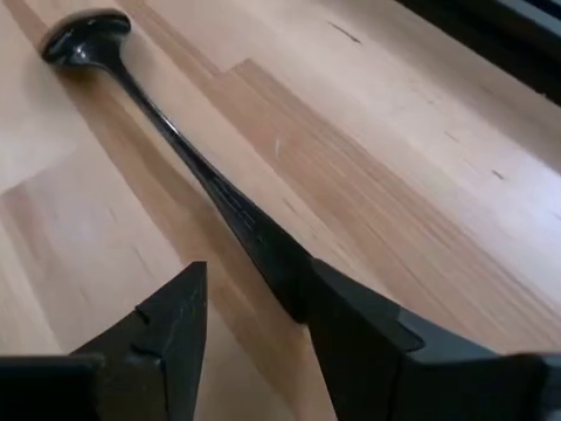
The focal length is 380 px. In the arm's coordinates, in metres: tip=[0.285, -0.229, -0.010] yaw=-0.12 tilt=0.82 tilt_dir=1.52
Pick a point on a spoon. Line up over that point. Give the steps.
Spoon: at (159, 117)
Going straight down, the gripper lands at: (261, 274)
Error right in the picture ≈ -0.033 m
Error up in the picture ≈ 0.055 m
Picture right, in the arm's axes = (cos(yaw), sin(yaw)) = (cos(-0.12), sin(-0.12)) = (0.993, -0.120)
Picture up, in the arm's axes = (-sin(yaw), cos(yaw)) = (0.120, 0.993)
Move = error right × picture right + error up × picture up = -0.033 × (0.993, -0.120) + 0.055 × (0.120, 0.993) = (-0.026, 0.059) m
New position = tip + move = (0.285, -0.229) + (-0.026, 0.059) = (0.259, -0.170) m
Distance to move = √((-0.026)² + 0.059²) = 0.064 m
Lined up before moving (within 0.02 m)? 0.064 ≥ 0.02, so no
